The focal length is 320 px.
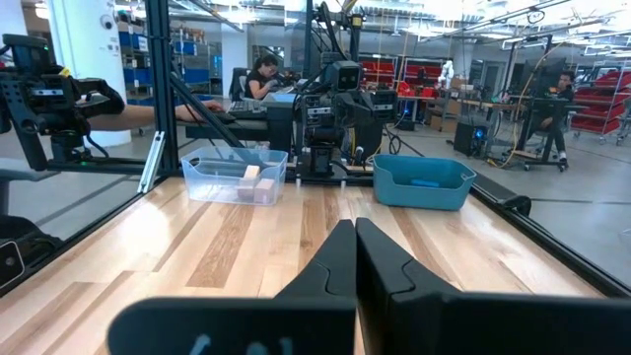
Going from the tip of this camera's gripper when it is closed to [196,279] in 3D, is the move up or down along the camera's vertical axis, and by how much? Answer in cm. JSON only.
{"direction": "down", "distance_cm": 10.4}

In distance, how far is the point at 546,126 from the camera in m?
4.297

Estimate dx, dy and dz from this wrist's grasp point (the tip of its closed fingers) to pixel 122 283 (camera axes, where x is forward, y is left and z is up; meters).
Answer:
(0.268, 0.245, -0.104)

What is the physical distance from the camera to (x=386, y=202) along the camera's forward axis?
0.667 metres

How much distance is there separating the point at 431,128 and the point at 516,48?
5.068 feet

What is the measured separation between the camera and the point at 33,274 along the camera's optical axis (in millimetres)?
383

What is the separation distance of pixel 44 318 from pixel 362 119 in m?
0.489

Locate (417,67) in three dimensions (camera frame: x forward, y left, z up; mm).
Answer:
(4643, -1409, 1636)

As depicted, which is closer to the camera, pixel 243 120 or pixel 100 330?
pixel 100 330

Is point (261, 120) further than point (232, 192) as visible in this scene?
Yes

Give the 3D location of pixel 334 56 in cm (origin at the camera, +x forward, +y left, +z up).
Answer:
(63.9, -2.8, 24.6)

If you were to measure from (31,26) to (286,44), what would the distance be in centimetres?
272.5

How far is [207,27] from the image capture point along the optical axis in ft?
13.551

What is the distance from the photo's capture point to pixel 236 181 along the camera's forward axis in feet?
2.022

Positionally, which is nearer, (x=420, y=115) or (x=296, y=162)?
(x=296, y=162)

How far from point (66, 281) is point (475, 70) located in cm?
520.2

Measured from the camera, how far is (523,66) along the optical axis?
444.4 centimetres

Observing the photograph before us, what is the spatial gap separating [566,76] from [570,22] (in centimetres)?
76.0

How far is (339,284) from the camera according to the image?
63mm

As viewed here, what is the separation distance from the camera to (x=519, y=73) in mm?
4461

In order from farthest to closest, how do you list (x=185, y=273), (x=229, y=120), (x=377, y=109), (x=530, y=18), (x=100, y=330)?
(x=530, y=18), (x=229, y=120), (x=377, y=109), (x=185, y=273), (x=100, y=330)

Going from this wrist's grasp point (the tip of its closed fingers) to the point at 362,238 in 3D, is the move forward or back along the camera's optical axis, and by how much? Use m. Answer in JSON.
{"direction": "back", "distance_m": 0.020}

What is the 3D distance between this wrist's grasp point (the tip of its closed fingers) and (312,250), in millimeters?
380

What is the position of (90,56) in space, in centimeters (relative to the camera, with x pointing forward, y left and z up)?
(314.4, 228.4, 122.4)

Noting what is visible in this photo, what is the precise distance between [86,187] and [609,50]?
5.957 m

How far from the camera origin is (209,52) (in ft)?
13.862

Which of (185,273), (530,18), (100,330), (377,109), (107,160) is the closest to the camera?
(100,330)
